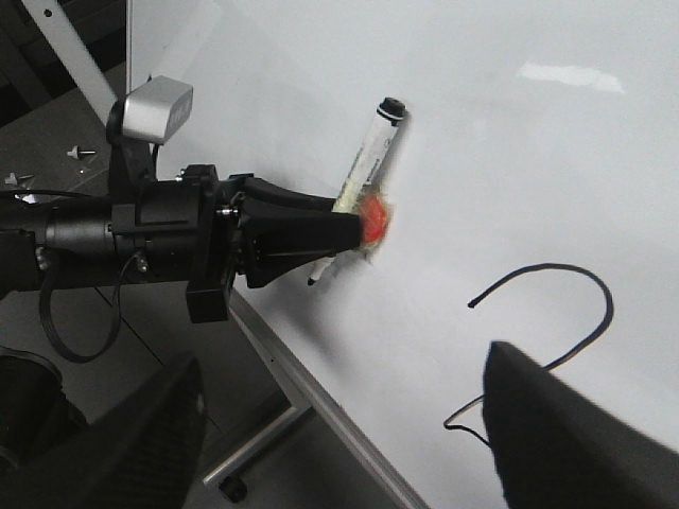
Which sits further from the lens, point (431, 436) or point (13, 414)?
Point (13, 414).
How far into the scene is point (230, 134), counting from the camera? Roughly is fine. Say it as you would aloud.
Forty-nine centimetres.
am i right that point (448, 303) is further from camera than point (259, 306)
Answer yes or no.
No.
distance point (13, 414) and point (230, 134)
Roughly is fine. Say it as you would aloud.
Twenty-nine centimetres.
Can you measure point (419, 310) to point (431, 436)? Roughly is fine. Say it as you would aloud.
Seven centimetres.
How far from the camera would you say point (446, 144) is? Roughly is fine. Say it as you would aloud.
Twenty-eight centimetres.
